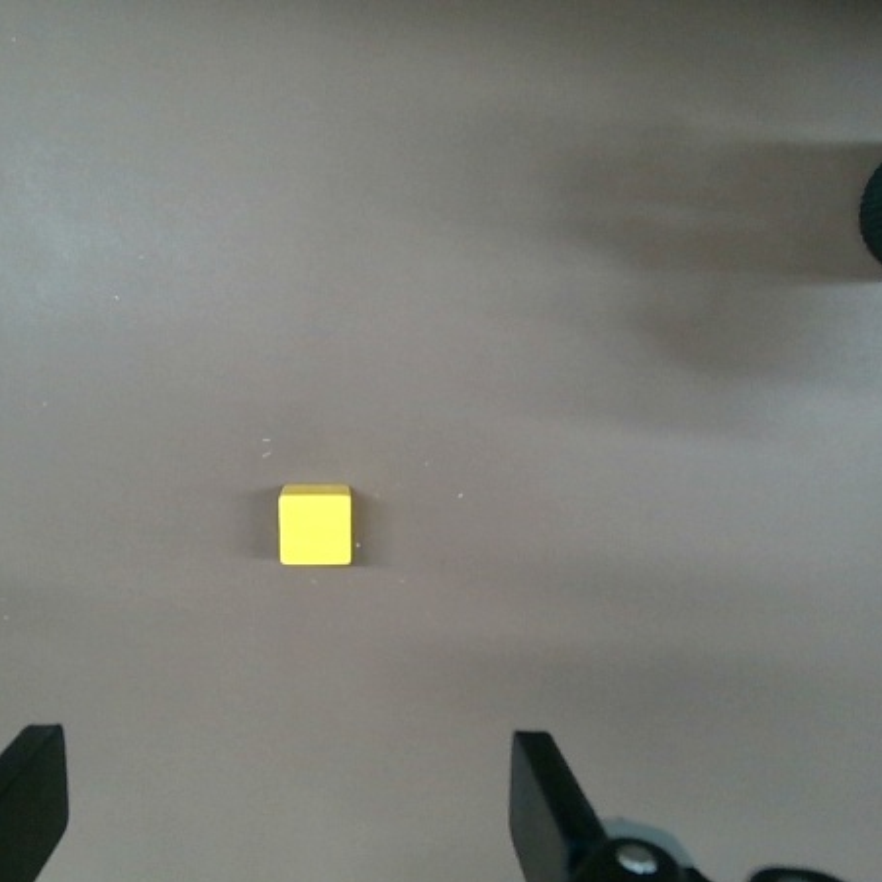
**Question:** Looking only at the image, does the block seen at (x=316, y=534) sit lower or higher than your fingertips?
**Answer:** Higher

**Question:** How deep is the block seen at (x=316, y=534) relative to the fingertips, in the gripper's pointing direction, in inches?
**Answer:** 14 in

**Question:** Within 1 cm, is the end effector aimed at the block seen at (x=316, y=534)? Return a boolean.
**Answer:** False

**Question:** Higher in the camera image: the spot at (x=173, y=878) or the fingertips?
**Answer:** The fingertips

